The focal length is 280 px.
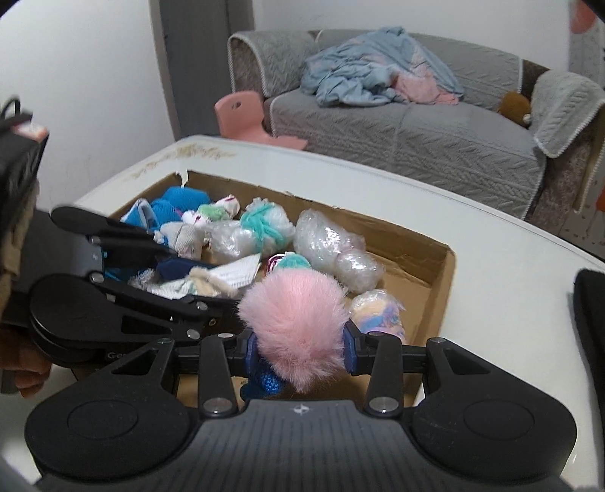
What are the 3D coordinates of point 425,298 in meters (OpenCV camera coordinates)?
(0.103, 0.033, 0.213)

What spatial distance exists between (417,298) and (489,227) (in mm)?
166

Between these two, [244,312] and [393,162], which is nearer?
[244,312]

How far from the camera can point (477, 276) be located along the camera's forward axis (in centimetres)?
23.2

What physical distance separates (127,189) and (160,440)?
0.498 meters

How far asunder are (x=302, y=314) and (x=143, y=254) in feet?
0.396

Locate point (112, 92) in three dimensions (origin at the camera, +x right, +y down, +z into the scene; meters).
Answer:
(-0.888, -0.784, 0.929)

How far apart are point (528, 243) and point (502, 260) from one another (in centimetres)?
6.8

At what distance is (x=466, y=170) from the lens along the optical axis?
0.844 m

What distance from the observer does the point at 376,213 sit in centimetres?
31.1

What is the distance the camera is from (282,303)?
129 millimetres

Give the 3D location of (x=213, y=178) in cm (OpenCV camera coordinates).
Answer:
(-9.9, -9.1, 30.3)

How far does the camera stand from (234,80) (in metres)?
1.149

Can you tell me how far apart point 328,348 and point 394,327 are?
6.0 cm

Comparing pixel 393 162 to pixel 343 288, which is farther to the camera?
pixel 393 162

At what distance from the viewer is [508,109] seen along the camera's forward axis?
2.963 feet

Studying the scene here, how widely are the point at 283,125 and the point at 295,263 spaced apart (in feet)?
3.671

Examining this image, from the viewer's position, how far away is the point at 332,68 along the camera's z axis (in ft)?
3.465

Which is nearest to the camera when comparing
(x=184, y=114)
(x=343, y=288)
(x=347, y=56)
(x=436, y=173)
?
(x=343, y=288)

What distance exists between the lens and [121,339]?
0.306 ft

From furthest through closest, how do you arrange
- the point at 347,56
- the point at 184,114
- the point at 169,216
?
the point at 184,114, the point at 347,56, the point at 169,216

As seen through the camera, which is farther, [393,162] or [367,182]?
[393,162]

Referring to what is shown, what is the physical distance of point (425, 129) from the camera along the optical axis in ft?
2.828
